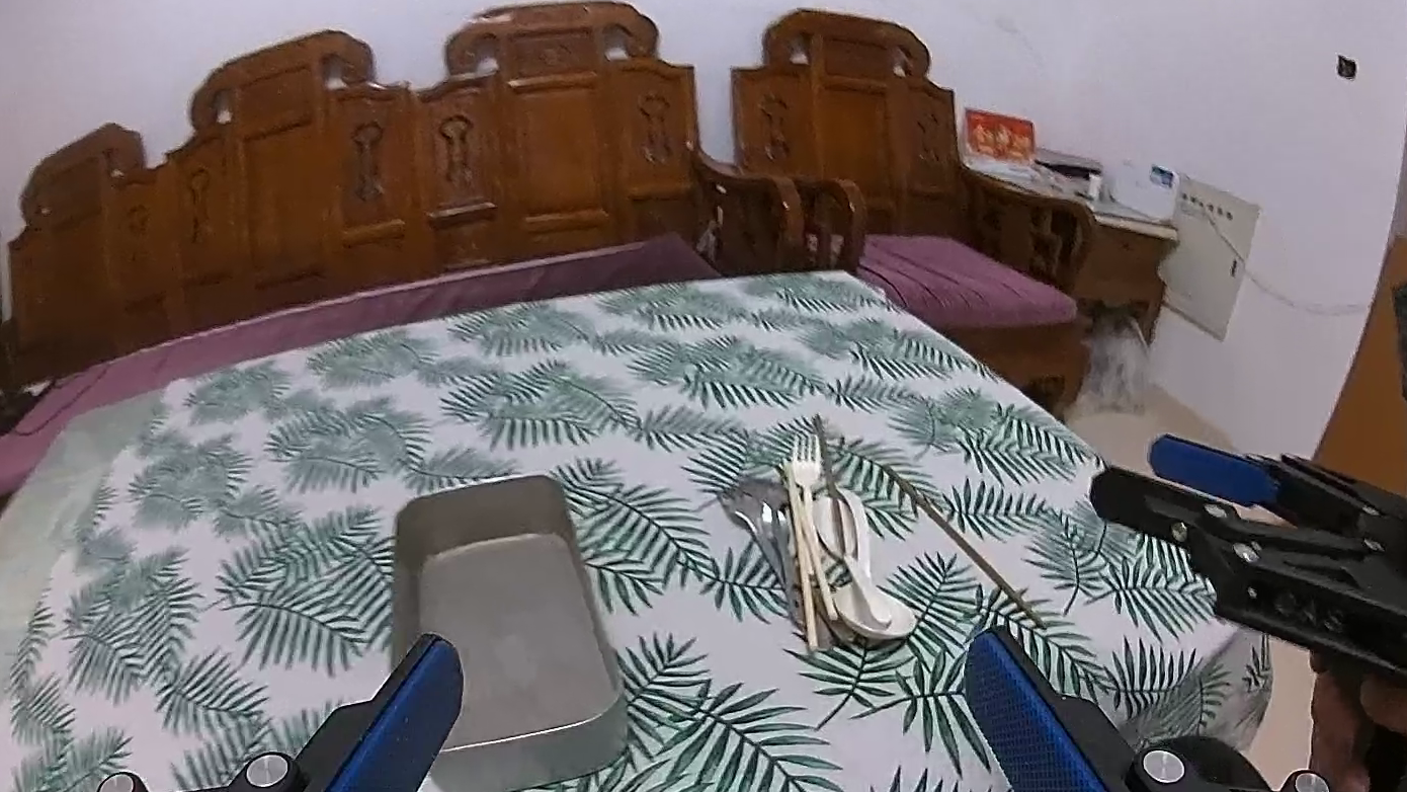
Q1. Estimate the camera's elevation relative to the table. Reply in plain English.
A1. The lens's height over the table is 31.7 cm.

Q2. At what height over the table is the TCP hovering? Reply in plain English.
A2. The fingertips are 21.3 cm off the table.

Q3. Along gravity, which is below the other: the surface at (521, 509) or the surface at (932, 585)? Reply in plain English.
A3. Of the surface at (521, 509) and the surface at (932, 585), the surface at (932, 585) is lower.

